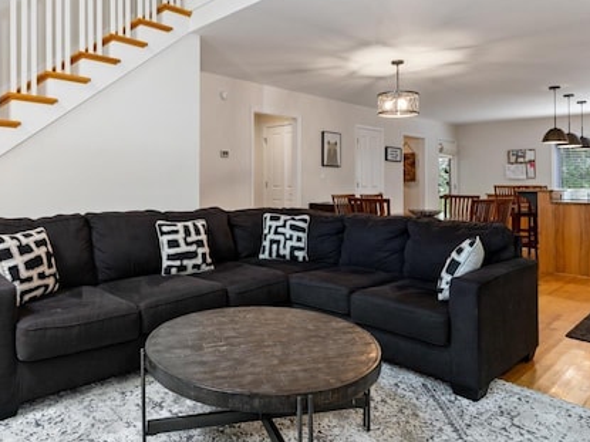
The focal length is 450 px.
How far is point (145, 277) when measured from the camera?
293 cm

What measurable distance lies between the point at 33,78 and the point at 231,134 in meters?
2.67

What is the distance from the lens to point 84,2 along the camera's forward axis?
10.7ft

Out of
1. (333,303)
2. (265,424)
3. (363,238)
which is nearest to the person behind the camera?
(265,424)

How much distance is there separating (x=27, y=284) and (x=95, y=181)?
1.26 m

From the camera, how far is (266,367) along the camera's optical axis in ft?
5.33

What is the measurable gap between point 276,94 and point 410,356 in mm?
4299

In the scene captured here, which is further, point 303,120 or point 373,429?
point 303,120

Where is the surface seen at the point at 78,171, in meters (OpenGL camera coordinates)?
(-1.67, 0.38, -3.25)

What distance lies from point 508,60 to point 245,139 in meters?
3.01

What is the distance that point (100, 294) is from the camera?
8.21ft

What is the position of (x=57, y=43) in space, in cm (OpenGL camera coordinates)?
(-177, 133, -309)

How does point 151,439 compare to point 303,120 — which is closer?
point 151,439

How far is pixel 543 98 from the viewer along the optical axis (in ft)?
23.5

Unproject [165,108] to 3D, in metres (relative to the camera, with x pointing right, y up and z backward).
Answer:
(-1.15, 1.00, -3.81)

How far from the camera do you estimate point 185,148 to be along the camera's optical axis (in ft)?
13.1

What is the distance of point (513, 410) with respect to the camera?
7.90 ft

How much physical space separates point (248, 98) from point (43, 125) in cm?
308

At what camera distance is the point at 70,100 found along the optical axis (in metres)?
3.13

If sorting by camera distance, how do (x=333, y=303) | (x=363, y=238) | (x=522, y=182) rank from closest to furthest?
1. (x=333, y=303)
2. (x=363, y=238)
3. (x=522, y=182)

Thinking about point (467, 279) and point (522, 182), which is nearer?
point (467, 279)

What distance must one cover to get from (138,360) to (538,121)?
30.1 feet

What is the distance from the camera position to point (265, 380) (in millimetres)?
1527
